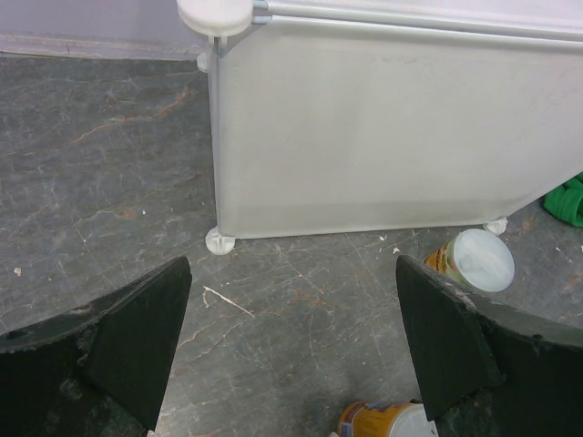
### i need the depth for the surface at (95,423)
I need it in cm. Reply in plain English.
The depth is 7.9 centimetres.

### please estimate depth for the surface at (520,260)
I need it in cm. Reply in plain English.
It's roughly 51.3 centimetres from the lens.

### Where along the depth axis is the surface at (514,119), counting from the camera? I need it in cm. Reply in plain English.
The camera is 28.8 centimetres from the surface at (514,119).

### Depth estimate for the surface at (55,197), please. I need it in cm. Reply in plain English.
I'd estimate 42.8 centimetres.

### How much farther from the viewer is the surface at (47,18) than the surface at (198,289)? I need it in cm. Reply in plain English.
8.2 centimetres more distance.

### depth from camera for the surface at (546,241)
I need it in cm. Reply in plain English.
It's about 53.6 centimetres away.

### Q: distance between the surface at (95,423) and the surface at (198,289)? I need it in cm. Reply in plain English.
I'd say 34.2 centimetres.

